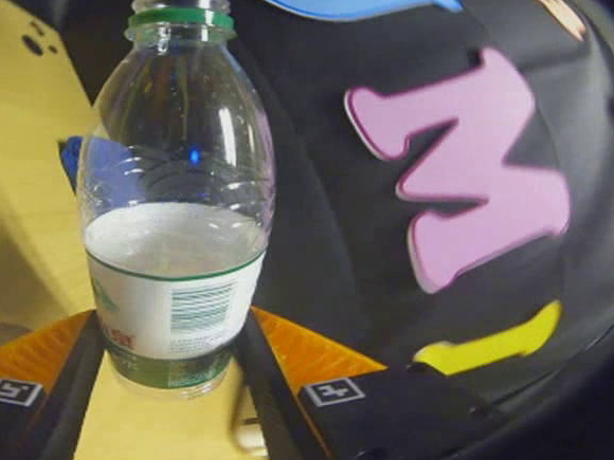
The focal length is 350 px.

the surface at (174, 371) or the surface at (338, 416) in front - The surface at (338, 416).
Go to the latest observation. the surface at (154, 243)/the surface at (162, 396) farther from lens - The surface at (162, 396).
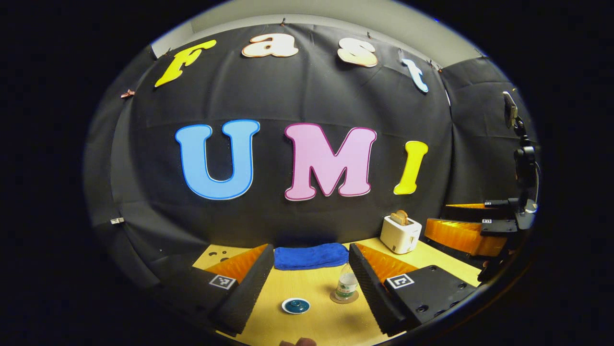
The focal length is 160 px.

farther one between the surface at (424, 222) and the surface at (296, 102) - The surface at (424, 222).
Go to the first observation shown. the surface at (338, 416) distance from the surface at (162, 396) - 9 centimetres.
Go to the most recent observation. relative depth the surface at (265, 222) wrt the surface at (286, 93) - 11 centimetres.
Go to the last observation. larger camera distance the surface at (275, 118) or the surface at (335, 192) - The surface at (335, 192).
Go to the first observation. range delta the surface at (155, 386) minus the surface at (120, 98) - 4 centimetres.
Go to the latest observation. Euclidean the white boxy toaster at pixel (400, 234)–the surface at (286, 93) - 77 centimetres.
